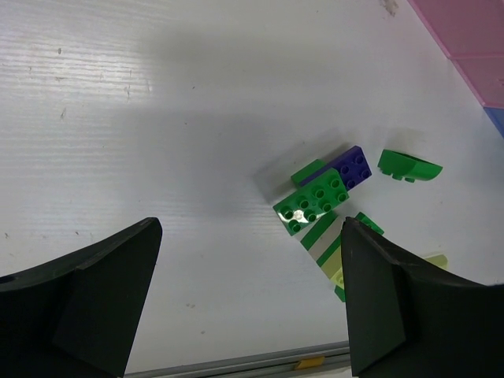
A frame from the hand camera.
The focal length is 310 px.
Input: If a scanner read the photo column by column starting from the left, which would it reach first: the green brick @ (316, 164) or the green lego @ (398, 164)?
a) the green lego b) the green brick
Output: b)
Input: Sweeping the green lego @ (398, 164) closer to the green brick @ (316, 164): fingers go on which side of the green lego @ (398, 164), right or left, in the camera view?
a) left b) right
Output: b)
